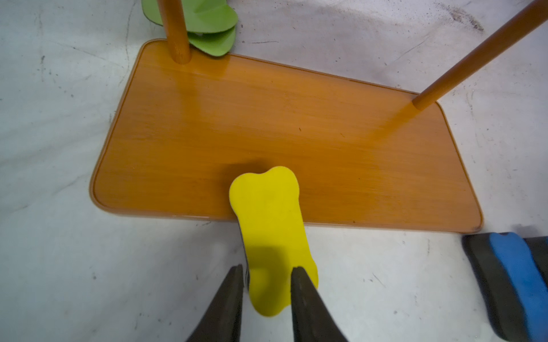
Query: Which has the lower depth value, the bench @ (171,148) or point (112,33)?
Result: bench @ (171,148)
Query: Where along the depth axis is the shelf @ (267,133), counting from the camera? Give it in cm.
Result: 15.1
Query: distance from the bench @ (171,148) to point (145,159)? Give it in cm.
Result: 1.7
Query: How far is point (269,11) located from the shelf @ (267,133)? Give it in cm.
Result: 16.1
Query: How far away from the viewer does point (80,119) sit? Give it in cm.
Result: 13.2
